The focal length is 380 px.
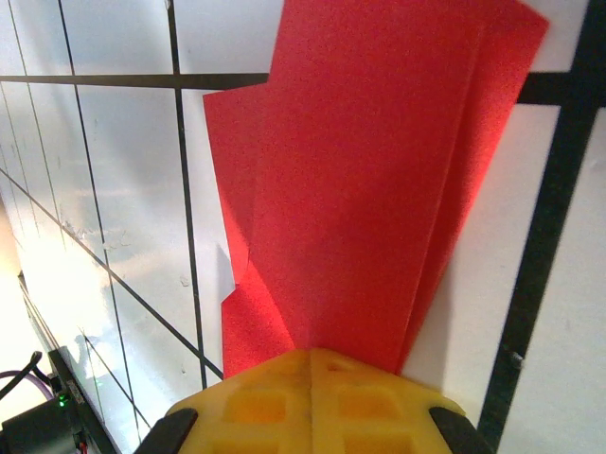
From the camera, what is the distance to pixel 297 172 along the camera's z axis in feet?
0.26

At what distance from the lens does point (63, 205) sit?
0.825ft

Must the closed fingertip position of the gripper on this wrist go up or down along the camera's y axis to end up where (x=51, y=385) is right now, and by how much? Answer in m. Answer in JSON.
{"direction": "down", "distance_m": 0.148}

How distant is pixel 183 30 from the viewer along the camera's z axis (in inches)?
3.96

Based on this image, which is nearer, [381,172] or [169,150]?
[381,172]

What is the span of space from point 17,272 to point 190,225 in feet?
2.09

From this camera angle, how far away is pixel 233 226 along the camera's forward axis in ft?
0.34

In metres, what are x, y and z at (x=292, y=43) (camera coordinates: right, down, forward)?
(-0.002, -0.036, 0.071)

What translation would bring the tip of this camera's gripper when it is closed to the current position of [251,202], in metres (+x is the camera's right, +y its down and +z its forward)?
(-0.015, -0.042, 0.002)

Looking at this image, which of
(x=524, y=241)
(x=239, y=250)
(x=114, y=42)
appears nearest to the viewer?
(x=524, y=241)

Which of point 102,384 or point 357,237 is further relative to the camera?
point 102,384

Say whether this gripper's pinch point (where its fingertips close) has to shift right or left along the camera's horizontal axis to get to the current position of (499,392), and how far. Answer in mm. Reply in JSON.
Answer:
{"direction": "right", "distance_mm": 30}

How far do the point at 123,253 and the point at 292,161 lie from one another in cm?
13.8

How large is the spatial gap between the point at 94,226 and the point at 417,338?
19.9 cm

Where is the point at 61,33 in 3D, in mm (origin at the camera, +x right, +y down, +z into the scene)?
(-112, -92, 171)

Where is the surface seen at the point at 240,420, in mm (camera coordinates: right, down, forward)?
(-12, 36, 70)

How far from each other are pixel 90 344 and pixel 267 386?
293 millimetres

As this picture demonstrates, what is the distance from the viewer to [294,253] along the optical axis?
0.09 metres

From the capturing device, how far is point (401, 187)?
6.2cm

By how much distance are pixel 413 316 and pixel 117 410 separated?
0.986 feet

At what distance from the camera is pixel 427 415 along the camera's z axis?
60 millimetres

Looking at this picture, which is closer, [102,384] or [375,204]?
[375,204]

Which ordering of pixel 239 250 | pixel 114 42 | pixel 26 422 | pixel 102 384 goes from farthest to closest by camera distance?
pixel 26 422
pixel 102 384
pixel 114 42
pixel 239 250

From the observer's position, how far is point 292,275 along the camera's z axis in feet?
0.29

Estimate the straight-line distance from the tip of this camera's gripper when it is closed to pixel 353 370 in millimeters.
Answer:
19

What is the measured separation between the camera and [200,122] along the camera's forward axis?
105 mm
